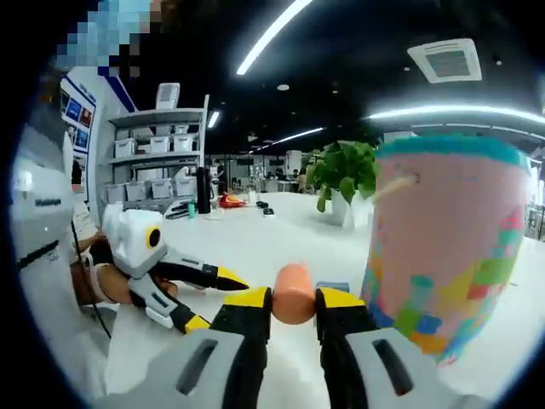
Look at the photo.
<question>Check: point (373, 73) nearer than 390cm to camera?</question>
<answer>Yes.</answer>
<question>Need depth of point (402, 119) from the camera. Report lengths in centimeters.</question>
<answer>370.4cm.</answer>
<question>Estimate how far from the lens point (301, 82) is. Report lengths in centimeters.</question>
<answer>270.3cm.</answer>
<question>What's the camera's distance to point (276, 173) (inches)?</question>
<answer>246.7in.</answer>
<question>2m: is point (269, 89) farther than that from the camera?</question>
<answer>Yes.</answer>
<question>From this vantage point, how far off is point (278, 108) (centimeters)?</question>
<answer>391.7cm.</answer>
